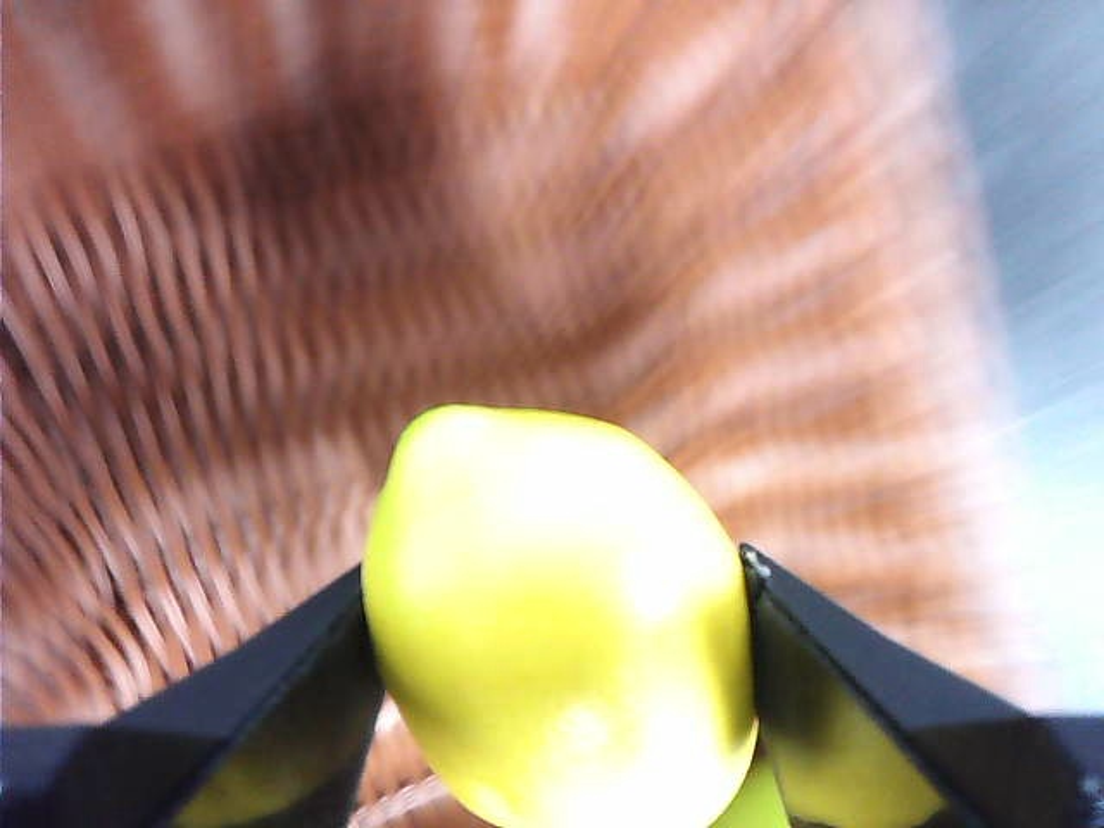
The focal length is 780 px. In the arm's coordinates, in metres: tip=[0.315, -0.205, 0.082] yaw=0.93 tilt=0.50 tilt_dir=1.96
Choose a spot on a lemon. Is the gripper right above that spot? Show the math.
Lemon: at (561, 611)
Where the gripper would land: (564, 573)
Offset right in the image ≈ -0.011 m
Offset up in the image ≈ 0.001 m
Image right, in the arm's axes = (cos(yaw), sin(yaw)) = (cos(0.93), sin(0.93)) = (0.598, 0.802)
Image up, in the arm's axes = (-sin(yaw), cos(yaw)) = (-0.802, 0.598)
Move = offset right · image right + offset up · image up = -0.011 · (0.598, 0.802) + 0.001 · (-0.802, 0.598) = (-0.007, -0.008) m
New position = tip + move = (0.315, -0.205) + (-0.007, -0.008) = (0.308, -0.213) m
Length of the move = √((-0.007)² + (-0.008)²) = 0.011 m
Lined up (within 0.02 m)? 0.011 < 0.02, so yes
